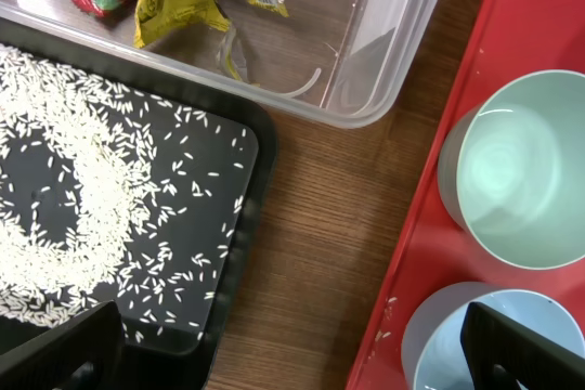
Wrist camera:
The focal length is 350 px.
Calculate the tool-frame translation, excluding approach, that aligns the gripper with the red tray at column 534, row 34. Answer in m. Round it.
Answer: Right by 0.17 m, up by 0.07 m
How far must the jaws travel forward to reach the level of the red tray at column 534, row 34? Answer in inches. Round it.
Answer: 8 in
